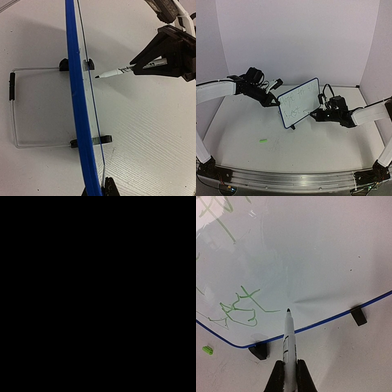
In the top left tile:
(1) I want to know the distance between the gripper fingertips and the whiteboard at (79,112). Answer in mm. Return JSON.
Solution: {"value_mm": 60}
